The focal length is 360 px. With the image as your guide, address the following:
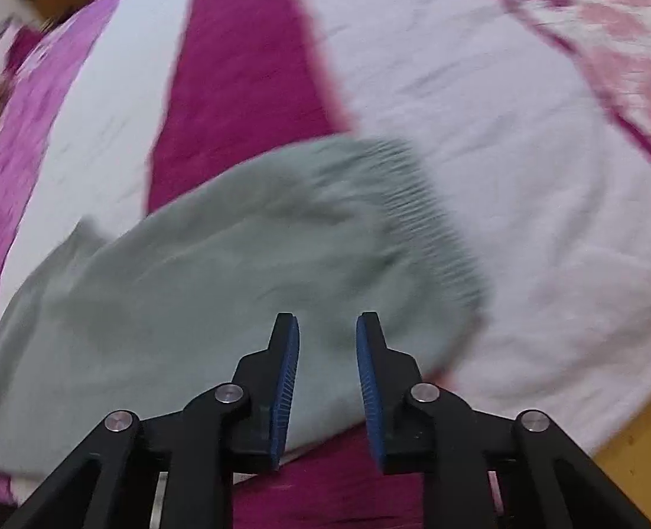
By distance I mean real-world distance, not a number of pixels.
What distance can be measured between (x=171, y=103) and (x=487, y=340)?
37.3cm

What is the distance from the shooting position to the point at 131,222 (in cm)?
28.1

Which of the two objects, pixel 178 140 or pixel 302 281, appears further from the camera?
pixel 178 140

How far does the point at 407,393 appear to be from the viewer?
79 mm

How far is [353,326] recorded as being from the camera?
17.7cm

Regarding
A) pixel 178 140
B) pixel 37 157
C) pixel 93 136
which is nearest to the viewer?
pixel 178 140

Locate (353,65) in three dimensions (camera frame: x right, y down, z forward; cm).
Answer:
(2.4, -17.0, 27.9)

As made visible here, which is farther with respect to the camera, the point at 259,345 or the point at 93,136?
the point at 93,136

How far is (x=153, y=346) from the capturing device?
21.7cm

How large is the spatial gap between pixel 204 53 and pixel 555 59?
0.387m

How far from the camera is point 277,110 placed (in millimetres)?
282

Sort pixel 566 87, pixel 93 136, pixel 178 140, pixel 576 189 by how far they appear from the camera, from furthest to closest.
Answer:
pixel 93 136 > pixel 178 140 > pixel 566 87 > pixel 576 189

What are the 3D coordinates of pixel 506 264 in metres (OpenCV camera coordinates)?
(0.098, 0.002, 0.181)

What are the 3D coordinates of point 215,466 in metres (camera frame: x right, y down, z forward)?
(-0.020, 0.038, 0.058)

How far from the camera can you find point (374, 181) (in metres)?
0.190

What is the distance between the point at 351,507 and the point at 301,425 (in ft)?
0.171

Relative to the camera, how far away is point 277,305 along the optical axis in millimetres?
197

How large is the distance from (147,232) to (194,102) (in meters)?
0.173

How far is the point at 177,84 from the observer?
1.184 ft

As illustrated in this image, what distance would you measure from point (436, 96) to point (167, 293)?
0.233 meters

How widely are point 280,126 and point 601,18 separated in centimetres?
34.6

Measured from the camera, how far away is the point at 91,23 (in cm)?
75.7

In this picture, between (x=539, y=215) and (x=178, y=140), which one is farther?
(x=178, y=140)
